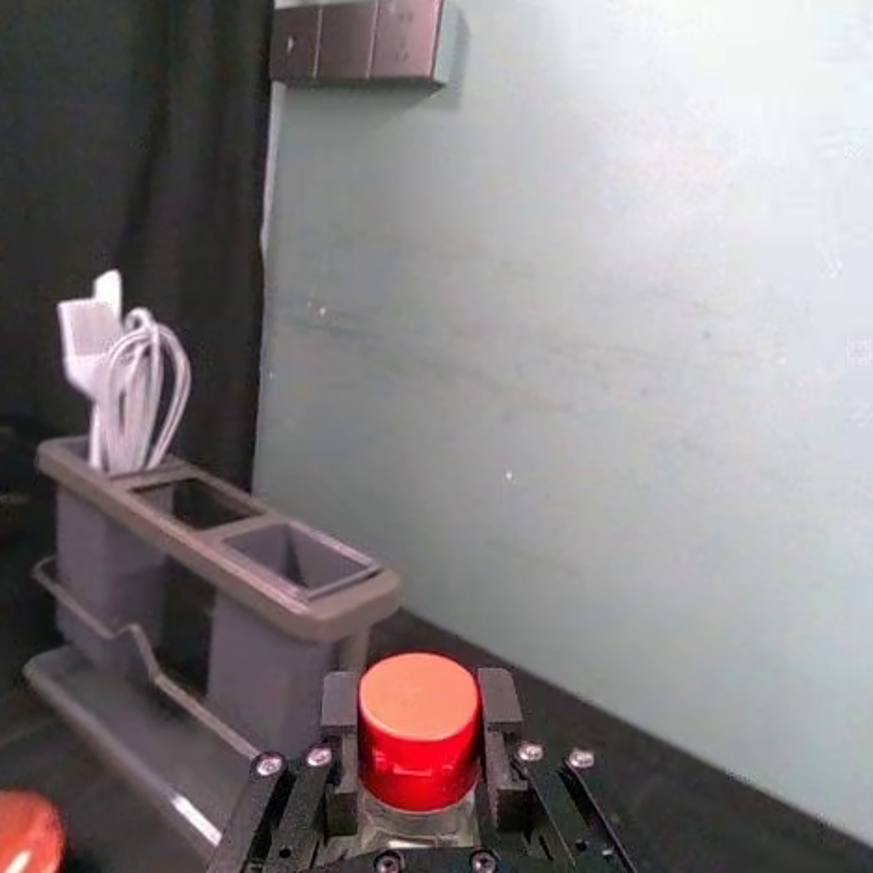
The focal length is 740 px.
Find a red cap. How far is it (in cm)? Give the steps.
Location: (419, 732)
Edge pixels: (419, 652), (419, 812)
Size in pixels = 812 - 652 = 160 px
True size ~ 3.0 cm
Distance from the camera = focal length * true size / size in pixels = 740 * 3.0 / 160 = 13.9 cm
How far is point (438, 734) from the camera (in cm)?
13.9
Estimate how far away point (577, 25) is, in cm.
74.6
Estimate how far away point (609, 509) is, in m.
0.811
